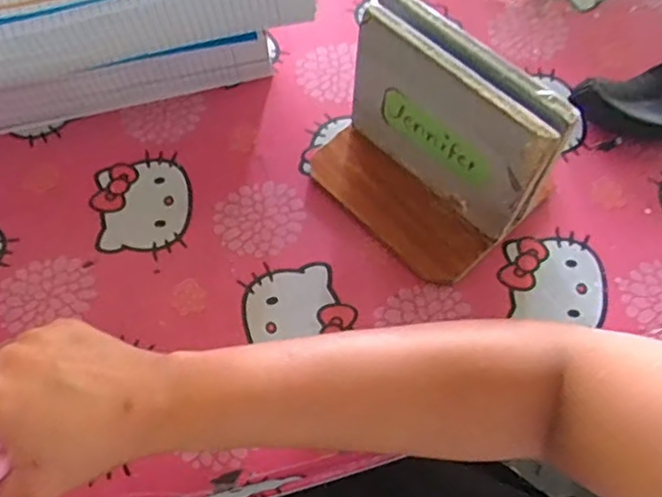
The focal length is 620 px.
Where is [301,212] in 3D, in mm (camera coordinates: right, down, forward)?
(-22, -27, 468)

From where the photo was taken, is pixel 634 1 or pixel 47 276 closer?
pixel 47 276

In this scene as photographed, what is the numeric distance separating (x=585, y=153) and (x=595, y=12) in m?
0.159

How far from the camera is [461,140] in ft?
1.341

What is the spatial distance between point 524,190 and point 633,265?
11.7cm

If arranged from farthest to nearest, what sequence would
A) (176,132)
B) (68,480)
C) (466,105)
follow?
1. (176,132)
2. (466,105)
3. (68,480)

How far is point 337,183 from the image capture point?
472 millimetres

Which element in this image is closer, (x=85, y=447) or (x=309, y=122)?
(x=85, y=447)

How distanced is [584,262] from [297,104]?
25.4 cm

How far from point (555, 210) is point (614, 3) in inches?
9.10

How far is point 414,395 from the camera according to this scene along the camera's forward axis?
12.17 inches

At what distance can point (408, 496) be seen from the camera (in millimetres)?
464

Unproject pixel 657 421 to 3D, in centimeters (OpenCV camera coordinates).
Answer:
(13.9, 7.4, 26.2)

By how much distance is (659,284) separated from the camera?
44.1 centimetres

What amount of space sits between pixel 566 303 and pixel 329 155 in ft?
0.672

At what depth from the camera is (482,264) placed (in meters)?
0.444

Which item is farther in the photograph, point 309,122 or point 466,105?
point 309,122

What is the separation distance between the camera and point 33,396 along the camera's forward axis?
0.285 metres

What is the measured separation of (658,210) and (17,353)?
0.434 metres

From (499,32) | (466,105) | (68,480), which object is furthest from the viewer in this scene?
(499,32)

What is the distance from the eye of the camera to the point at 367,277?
44.2cm

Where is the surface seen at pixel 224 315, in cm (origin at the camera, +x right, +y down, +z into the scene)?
(-7.4, 4.6, 42.8)

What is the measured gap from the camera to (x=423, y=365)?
1.004 ft
